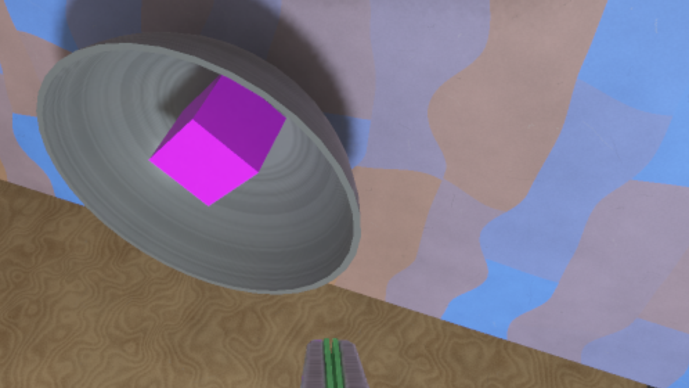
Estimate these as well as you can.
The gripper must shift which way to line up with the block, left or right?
left
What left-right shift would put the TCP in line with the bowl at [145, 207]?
left: 8.0 cm
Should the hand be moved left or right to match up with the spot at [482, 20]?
right
